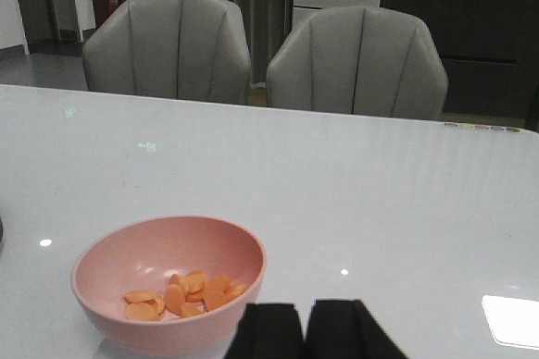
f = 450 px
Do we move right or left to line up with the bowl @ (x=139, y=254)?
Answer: left
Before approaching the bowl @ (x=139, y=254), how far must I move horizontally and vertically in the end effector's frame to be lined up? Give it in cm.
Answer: left by 13.2 and down by 9.5
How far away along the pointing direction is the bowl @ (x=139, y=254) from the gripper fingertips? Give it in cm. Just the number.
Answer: 24.1
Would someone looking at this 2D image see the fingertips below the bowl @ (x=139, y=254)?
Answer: yes
